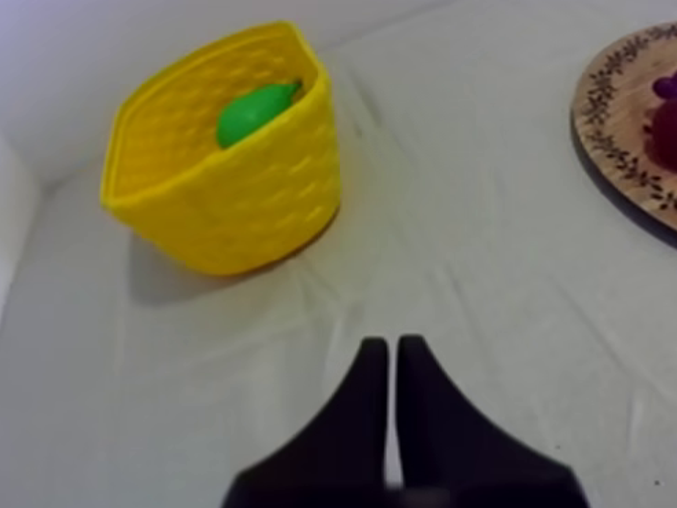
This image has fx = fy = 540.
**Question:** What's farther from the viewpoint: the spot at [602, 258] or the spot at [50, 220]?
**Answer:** My answer is the spot at [50, 220].

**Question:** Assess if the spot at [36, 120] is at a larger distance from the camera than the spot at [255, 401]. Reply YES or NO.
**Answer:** YES

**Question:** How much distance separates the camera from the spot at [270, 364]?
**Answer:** That's 372 millimeters.

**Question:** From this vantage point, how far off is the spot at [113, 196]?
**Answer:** Roughly 380 millimeters.

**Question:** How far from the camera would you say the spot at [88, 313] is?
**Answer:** 489 millimeters or so.

